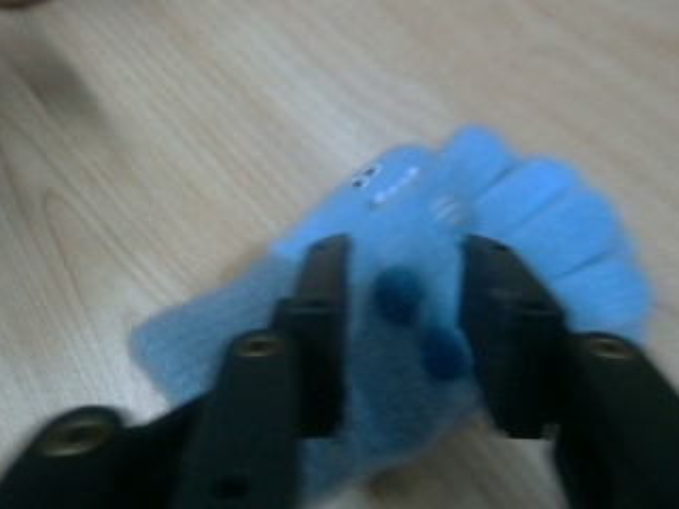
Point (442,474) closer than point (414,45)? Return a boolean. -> true
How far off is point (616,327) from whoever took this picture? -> 10.2 cm
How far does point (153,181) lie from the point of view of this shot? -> 16.7 cm
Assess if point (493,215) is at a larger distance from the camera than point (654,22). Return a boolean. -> false
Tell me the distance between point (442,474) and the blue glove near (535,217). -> 7.5 cm
